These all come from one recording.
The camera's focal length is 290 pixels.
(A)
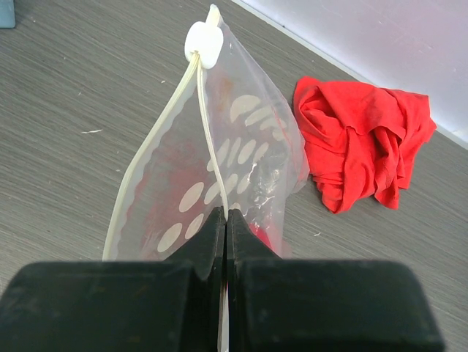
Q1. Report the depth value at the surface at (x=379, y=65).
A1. 0.532 metres

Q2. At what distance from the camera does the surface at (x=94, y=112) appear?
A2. 0.375 metres

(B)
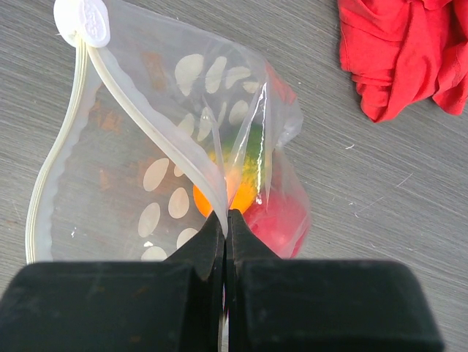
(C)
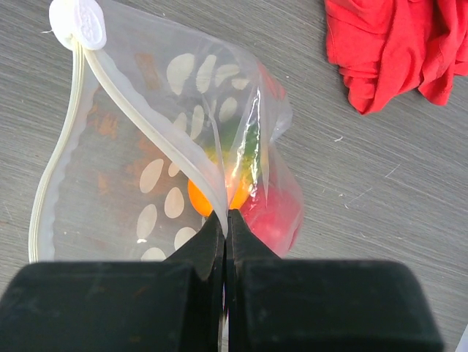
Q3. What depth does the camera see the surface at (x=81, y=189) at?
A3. 0.337 metres

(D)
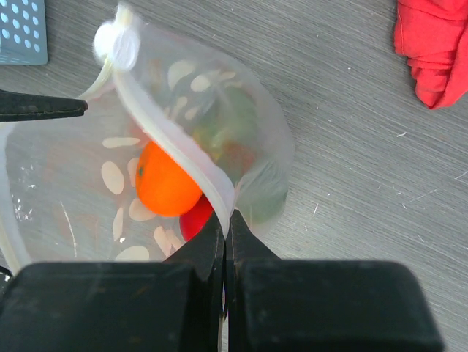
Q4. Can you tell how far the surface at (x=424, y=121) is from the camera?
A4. 0.344 metres

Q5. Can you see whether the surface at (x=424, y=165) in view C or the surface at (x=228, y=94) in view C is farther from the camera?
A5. The surface at (x=424, y=165) in view C

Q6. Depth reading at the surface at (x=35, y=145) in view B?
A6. 0.301 metres

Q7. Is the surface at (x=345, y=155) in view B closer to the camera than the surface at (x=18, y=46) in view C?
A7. Nope

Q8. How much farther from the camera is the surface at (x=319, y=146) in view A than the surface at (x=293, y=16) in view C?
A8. 0.089 metres

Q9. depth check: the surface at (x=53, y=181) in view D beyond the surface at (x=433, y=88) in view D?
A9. Yep

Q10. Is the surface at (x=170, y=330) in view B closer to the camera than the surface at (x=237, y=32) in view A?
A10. Yep

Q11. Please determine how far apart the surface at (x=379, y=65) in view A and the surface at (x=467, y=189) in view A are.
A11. 0.288 metres

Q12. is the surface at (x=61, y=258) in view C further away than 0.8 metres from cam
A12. Nope

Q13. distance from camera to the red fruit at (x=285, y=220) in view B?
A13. 0.370 metres

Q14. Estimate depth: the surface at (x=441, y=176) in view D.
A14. 0.352 metres

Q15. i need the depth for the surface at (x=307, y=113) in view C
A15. 0.353 metres

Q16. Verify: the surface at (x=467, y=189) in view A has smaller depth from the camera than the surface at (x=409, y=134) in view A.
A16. Nope

